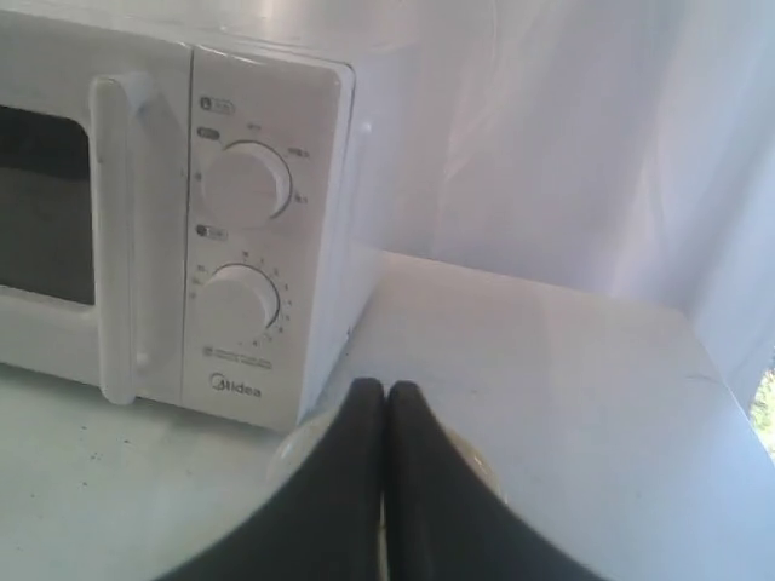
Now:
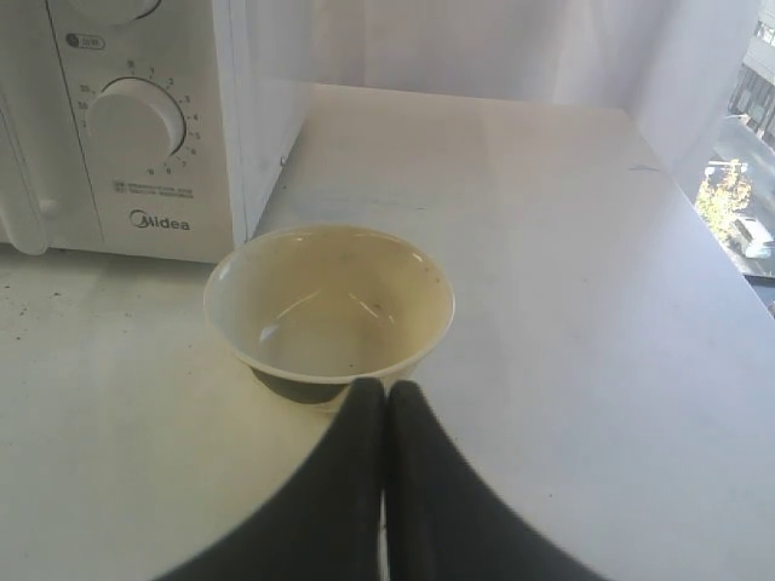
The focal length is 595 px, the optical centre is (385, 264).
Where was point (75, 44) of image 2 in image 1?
[203, 233]
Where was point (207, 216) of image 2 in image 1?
[279, 386]
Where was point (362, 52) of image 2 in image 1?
[432, 228]
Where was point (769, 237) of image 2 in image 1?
out of view
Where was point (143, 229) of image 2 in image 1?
[219, 391]
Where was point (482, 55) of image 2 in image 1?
[544, 244]
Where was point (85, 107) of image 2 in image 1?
[197, 282]
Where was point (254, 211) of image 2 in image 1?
[320, 380]
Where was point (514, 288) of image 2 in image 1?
[566, 499]
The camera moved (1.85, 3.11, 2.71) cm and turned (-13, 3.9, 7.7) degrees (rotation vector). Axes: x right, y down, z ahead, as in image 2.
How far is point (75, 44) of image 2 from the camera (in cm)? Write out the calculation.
Match in image 1: (203, 233)
Lens distortion: small
With the camera's turn undone = (203, 233) rotated by (13, -3.9, -7.7) degrees = (138, 121)
Shift in y = 121 - 44 = 77 px
Pixels from centre = 121 - 264 = -143 px
Depth = (focal length * move down - pixels from centre * move ahead) / shift = (595 * 3.11 - (-143) * 2.71) / 77 = (1850.45 - (-387.53)) / 77 = 2237.98 / 77 = 29.1 cm
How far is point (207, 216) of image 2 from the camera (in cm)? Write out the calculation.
Match in image 1: (279, 386)
Lens distortion: small
With the camera's turn undone = (279, 386) rotated by (13, -3.9, -7.7) degrees = (248, 266)
Shift in y = 266 - 216 = 50 px
Pixels from centre = 266 - 264 = 2 px
Depth = (focal length * move down - pixels from centre * move ahead) / shift = (595 * 3.11 - 2 * 2.71) / 50 = (1850.45 - 5.42) / 50 = 1845.03 / 50 = 36.9 cm
